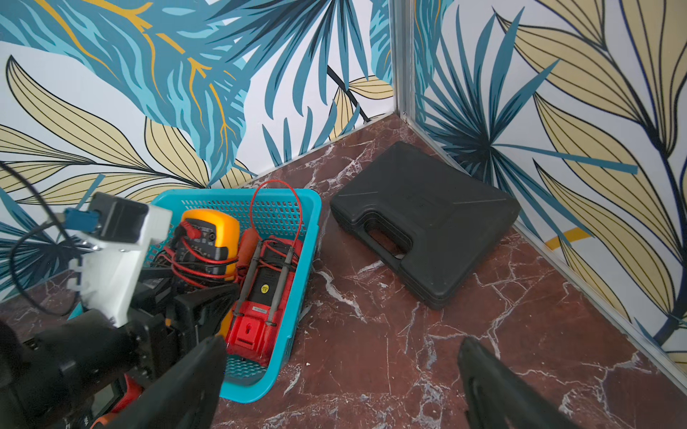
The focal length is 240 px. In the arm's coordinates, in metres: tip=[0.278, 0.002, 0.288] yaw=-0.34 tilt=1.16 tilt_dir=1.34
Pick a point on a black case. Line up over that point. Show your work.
Black case: at (447, 216)
Spot straight below the gripper: (390, 399)
Gap right in the picture ≈ 0.113 m
Gap up in the picture ≈ 0.198 m
Picture right, in the arm's axes = (cos(yaw), sin(yaw)) = (cos(-0.34), sin(-0.34)) = (0.943, -0.333)
Picture up, in the arm's axes = (-sin(yaw), cos(yaw)) = (0.333, 0.943)
Move = gap right × picture right + gap up × picture up = 0.113 × (0.943, -0.333) + 0.198 × (0.333, 0.943) = (0.172, 0.149) m
New position = tip + move = (0.278, 0.002) + (0.172, 0.149) = (0.450, 0.151) m
Distance to move = √(0.172² + 0.149²) = 0.228 m
Already lined up (within 0.02 m)? 0.228 ≥ 0.02, so no
